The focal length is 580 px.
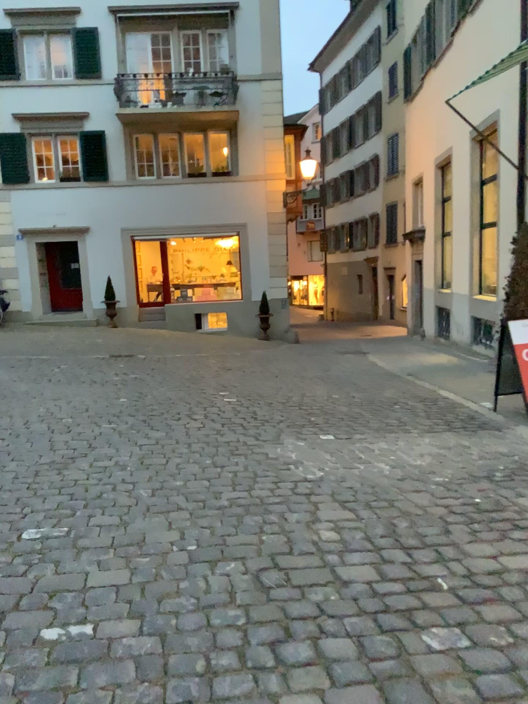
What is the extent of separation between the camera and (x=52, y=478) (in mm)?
3812

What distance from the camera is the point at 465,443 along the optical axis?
484 centimetres

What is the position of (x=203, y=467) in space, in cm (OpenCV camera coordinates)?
(-42, 87, 409)

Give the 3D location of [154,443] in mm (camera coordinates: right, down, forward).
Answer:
(-877, 794, 4684)

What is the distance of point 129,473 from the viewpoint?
394 cm

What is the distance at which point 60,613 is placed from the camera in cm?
227

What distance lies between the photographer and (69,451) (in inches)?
173

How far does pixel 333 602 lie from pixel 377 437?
2.73 metres

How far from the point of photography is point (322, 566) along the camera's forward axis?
265 cm

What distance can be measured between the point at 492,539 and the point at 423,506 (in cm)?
50

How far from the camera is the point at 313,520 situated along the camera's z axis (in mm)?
3188

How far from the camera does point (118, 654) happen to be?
2.01 meters

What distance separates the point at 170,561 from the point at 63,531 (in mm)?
699

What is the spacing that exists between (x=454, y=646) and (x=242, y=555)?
40.8 inches

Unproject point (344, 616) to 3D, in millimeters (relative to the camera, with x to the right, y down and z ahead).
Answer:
(313, 1052, 2250)

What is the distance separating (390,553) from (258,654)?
102 cm

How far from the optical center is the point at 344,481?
12.6 ft
